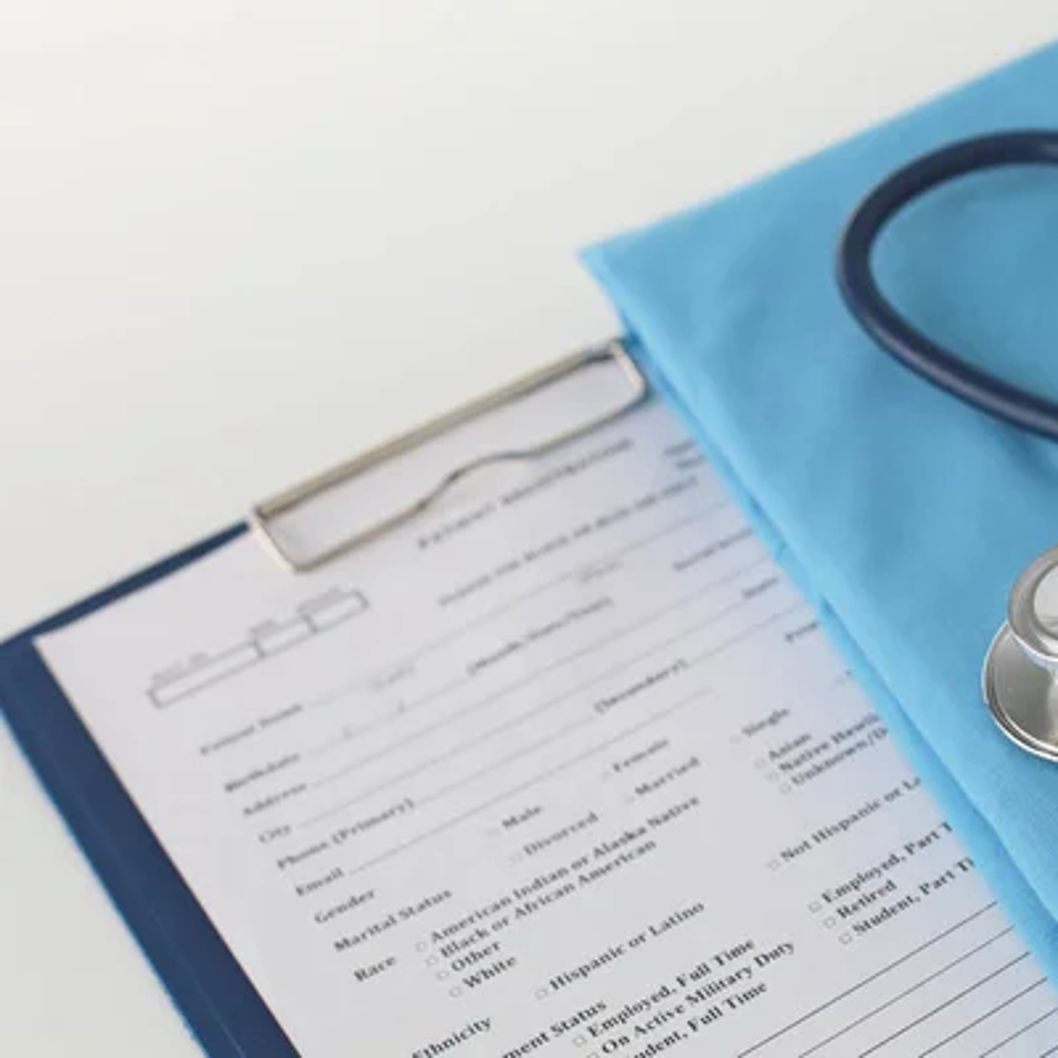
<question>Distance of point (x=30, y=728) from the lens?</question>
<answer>65.1 cm.</answer>
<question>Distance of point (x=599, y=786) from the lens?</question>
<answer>62.2 cm.</answer>
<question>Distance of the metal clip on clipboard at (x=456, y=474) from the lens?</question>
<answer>68.1 cm.</answer>
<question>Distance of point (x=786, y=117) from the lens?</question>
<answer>77.3 cm.</answer>
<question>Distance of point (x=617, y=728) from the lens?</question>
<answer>63.0 cm.</answer>
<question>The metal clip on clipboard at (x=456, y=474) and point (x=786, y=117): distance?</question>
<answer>14.5 cm.</answer>
